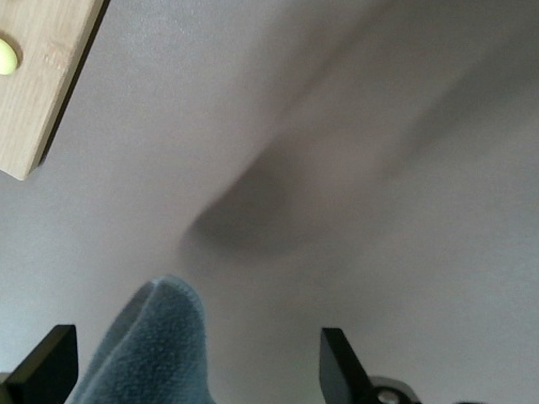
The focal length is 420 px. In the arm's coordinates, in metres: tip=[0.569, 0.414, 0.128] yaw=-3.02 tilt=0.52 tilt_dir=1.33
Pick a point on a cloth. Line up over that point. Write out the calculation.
Cloth: at (141, 375)
Spot straight below the gripper: (249, 167)
Offset right in the image: about -0.023 m
Offset up in the image: about -0.018 m
Image right, in the arm's axes = (cos(yaw), sin(yaw)) = (cos(-3.02), sin(-3.02)) = (-0.993, -0.121)
Image up, in the arm's axes = (-sin(yaw), cos(yaw)) = (0.121, -0.993)
Move = offset right * image right + offset up * image up = -0.023 * (-0.993, -0.121) + (-0.018) * (0.121, -0.993) = (0.021, 0.021) m
Goal = tip + move = (0.569, 0.414) + (0.021, 0.021) = (0.590, 0.435) m
Distance to move = sqrt(0.021^2 + 0.021^2) = 0.030 m
Lined up already (within 0.02 m)? 0.030 >= 0.02, so no
